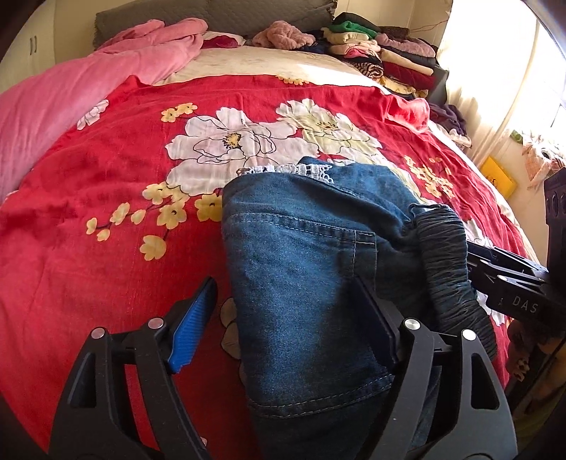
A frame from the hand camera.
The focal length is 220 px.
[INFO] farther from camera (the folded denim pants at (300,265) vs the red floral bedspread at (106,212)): the red floral bedspread
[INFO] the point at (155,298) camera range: 117 mm
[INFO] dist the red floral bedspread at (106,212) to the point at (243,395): 184 mm
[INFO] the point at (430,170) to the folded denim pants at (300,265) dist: 329 mm
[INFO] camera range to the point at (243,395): 90 mm
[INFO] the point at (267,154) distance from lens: 216 mm
